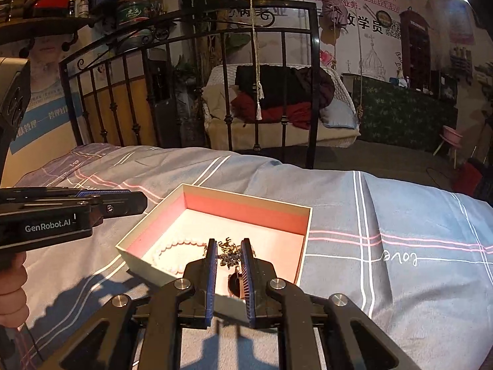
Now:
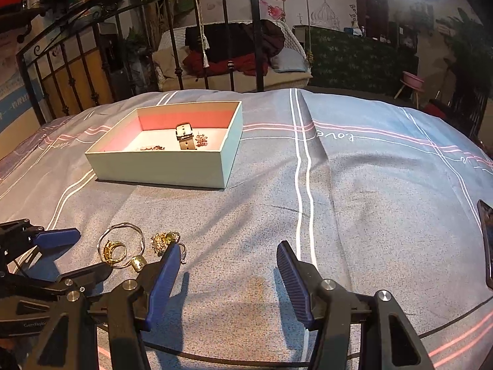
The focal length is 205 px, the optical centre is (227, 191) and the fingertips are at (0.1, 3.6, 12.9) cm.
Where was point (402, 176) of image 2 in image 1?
[451, 309]
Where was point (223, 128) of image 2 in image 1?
[284, 233]
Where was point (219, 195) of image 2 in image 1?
[276, 340]
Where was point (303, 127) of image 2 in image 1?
[368, 240]
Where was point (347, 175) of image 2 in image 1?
[404, 317]
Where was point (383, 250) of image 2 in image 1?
out of view
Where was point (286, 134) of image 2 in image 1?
[351, 251]
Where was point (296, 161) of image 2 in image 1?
[360, 301]
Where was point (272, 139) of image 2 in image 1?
[336, 259]
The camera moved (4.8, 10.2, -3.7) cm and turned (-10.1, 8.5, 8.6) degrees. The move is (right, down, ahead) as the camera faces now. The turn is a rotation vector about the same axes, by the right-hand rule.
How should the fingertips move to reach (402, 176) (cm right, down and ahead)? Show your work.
In image 1: (451, 309)
Lens distortion: too large to triangulate
Estimated depth: about 19.3 cm
Right of the camera: about 22.7 cm
Down from the camera: about -2.0 cm
Offset = (right, down, depth) - fingertips = (22.7, -2.0, 19.3) - (0.1, 3.6, 12.9) = (22.6, -5.6, 6.4) cm
Would closing now pinch that exact spot? no
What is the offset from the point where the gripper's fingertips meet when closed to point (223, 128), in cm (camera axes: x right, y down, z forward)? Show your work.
In image 1: (284, 233)
Lens distortion: small
Corrected for the turn = (284, 233) rotated by (10.1, -8.5, -8.6) degrees = (254, 189)
Shift in y = 189 - 128 = 61 px
Pixels from centre = 189 - 191 = -2 px
Depth = (focal length * move down - pixels from centre * move ahead) / shift = (205 * 10.2 - (-2) * (-3.7)) / 61 = (2091 - 7.4) / 61 = 2083.6 / 61 = 34.2 cm
Right of the camera: about -0.7 cm
Down from the camera: about -10.8 cm
Offset = (right, down, depth) - fingertips = (-0.7, -10.8, 34.2) - (0.1, 3.6, 12.9) = (-0.8, -14.4, 21.3) cm
Would closing now pinch that exact spot? no
